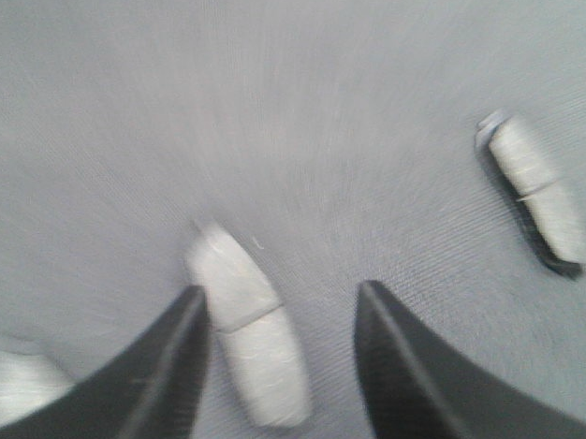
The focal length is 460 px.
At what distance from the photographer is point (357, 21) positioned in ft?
1.053

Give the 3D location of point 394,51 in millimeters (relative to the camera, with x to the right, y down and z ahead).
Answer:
(71, -118, 322)

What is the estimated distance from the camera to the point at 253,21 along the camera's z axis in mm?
299

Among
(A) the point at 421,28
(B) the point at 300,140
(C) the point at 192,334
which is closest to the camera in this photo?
(C) the point at 192,334

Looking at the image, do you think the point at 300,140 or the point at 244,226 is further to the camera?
the point at 300,140

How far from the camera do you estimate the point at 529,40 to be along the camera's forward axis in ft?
1.179

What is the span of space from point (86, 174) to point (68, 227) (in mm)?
30

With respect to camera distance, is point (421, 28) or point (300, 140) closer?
point (300, 140)

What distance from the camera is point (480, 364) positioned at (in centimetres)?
28.8

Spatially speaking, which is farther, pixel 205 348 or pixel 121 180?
pixel 121 180

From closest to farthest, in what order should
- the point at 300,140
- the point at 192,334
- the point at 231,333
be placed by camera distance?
the point at 192,334 < the point at 231,333 < the point at 300,140

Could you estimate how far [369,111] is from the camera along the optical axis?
0.992 feet

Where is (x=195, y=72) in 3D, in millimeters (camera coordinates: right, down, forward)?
(-60, -90, 278)

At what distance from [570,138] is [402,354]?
1.067ft

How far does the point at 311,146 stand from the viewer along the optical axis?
0.284 meters

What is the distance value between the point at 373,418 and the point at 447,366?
0.094ft

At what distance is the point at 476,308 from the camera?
28.4 cm

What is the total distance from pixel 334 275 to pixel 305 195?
50mm

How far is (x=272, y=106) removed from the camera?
0.936 ft

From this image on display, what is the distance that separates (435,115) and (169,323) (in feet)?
0.873

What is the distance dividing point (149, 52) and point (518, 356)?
0.935 feet

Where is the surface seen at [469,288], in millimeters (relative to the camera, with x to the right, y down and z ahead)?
(106, 42, 286)

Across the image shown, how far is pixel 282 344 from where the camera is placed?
0.238 meters
